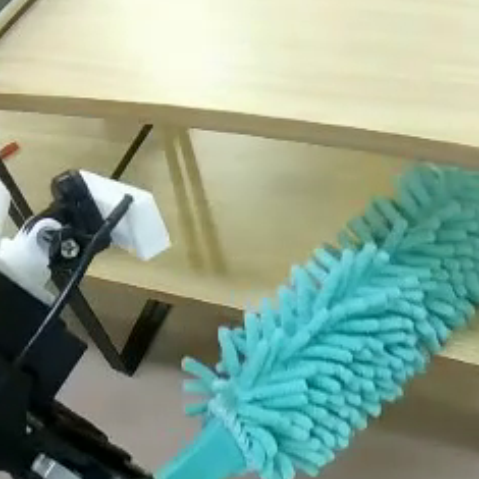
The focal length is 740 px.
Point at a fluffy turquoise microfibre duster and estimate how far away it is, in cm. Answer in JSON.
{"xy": [312, 363], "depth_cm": 39.3}
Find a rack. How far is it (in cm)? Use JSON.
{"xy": [259, 70], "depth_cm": 36.1}
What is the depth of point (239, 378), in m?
0.392
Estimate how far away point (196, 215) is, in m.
0.563
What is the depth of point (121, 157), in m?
0.622
